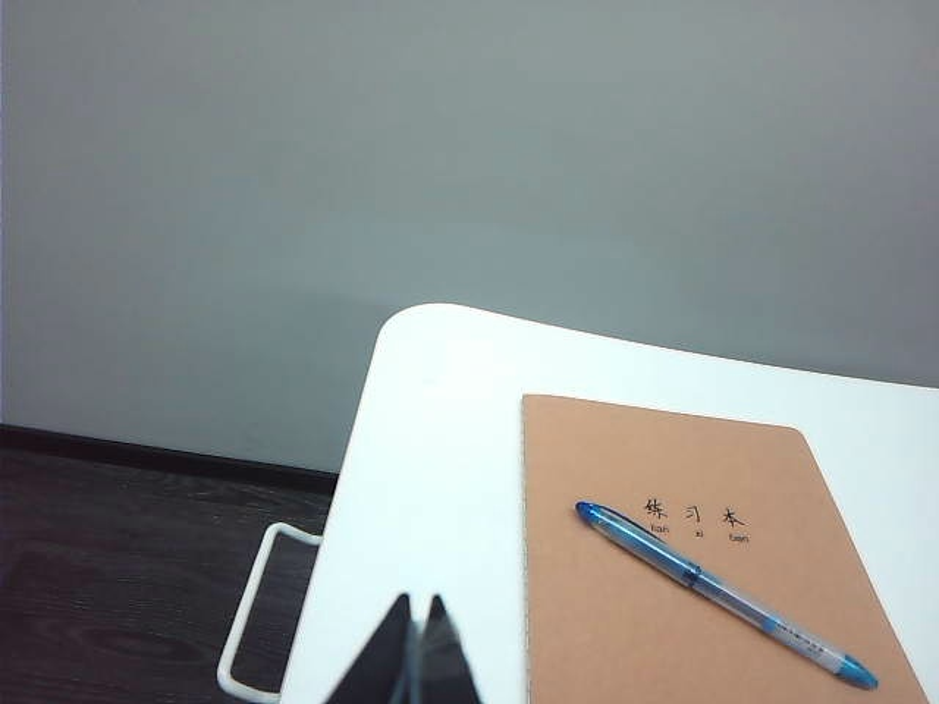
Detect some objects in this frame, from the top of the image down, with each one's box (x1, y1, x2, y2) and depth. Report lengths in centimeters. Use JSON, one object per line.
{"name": "brown notebook", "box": [524, 396, 926, 704], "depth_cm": 37.2}
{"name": "blue pen", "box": [577, 502, 877, 689], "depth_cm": 33.2}

